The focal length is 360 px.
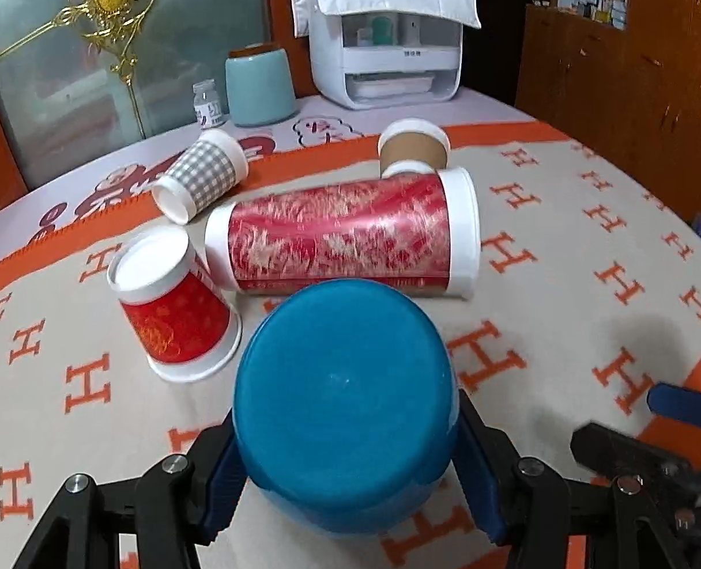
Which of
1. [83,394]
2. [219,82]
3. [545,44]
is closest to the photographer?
[83,394]

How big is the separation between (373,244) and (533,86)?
7.198ft

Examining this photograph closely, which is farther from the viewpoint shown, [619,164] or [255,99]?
[619,164]

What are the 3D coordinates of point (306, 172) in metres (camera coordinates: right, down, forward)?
(-0.049, -0.128, 0.389)

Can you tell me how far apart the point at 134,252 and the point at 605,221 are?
0.441 meters

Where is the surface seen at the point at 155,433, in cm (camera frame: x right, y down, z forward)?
(-11.8, 8.9, 17.8)

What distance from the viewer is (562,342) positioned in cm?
21.5

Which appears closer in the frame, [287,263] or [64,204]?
[287,263]

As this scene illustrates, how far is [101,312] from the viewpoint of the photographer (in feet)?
0.820

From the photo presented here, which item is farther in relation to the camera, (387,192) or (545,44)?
(545,44)

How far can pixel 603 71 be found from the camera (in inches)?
47.57

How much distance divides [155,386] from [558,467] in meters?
0.254

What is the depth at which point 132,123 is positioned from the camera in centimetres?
58.2

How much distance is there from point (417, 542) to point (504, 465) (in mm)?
101

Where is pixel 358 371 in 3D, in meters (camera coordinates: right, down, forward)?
(0.002, 0.022, 0.087)

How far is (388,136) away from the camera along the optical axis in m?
0.328

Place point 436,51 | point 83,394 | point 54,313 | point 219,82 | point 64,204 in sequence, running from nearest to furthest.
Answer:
point 83,394 < point 54,313 < point 64,204 < point 436,51 < point 219,82

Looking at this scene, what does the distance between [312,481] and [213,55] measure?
0.754 m

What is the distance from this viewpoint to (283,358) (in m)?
0.091

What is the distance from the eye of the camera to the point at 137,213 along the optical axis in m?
0.356

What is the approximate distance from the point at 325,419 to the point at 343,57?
1.829ft

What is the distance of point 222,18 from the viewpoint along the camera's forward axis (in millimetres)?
514

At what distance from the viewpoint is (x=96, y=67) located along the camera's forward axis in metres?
0.461
